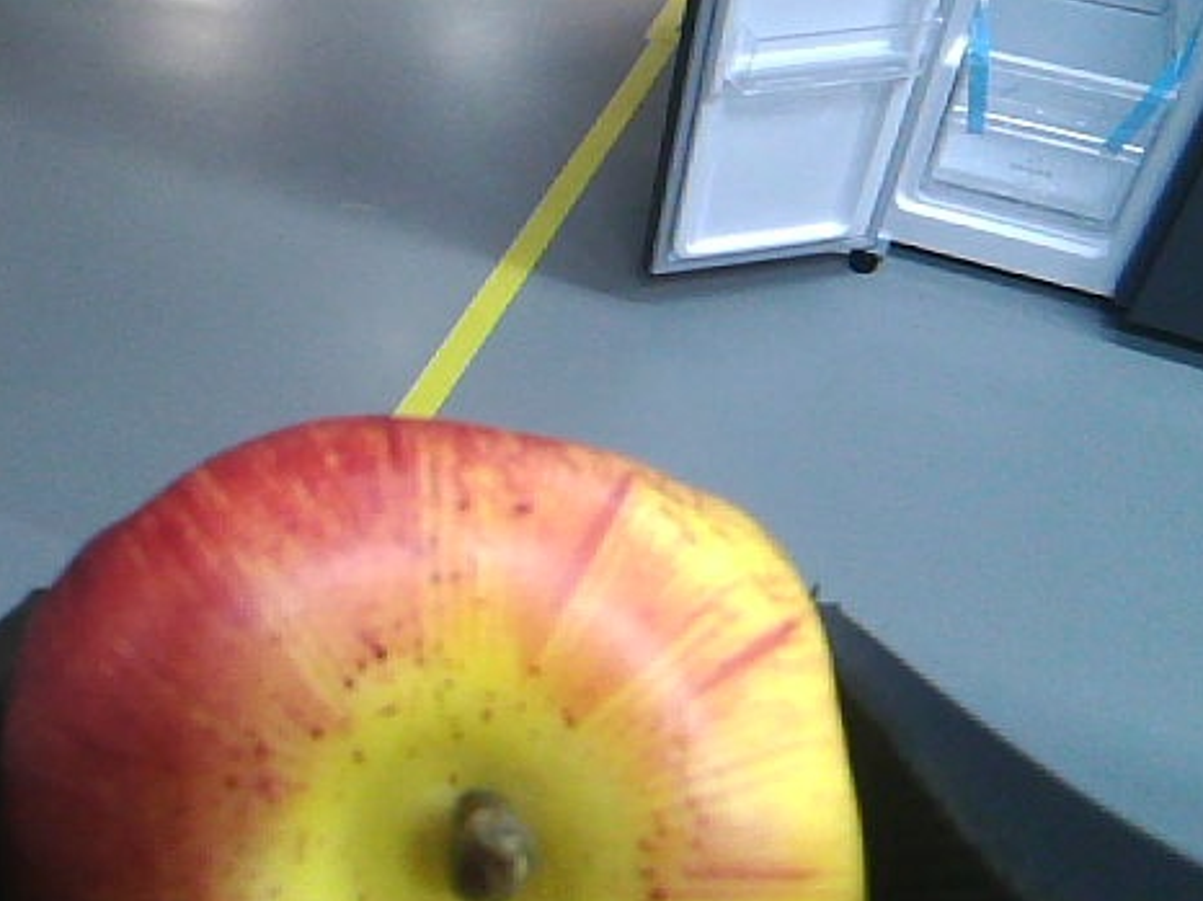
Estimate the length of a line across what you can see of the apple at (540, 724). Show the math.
Actual span ≈ 6.1 cm
Endpoints: (3, 724), (840, 724)
Span in the image = 840 - 3 = 837 px
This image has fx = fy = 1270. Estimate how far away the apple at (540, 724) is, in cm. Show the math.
Distance from the camera = focal length · actual span / span in the image = 1270 · 6.1 / 837 = 9.3 cm
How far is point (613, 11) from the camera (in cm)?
269.2
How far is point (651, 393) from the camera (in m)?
1.837
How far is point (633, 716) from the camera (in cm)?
9.0
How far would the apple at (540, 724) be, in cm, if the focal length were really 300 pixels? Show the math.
Distance from the camera = focal length · actual span / span in the image = 300 · 6.1 / 837 = 2.2 cm
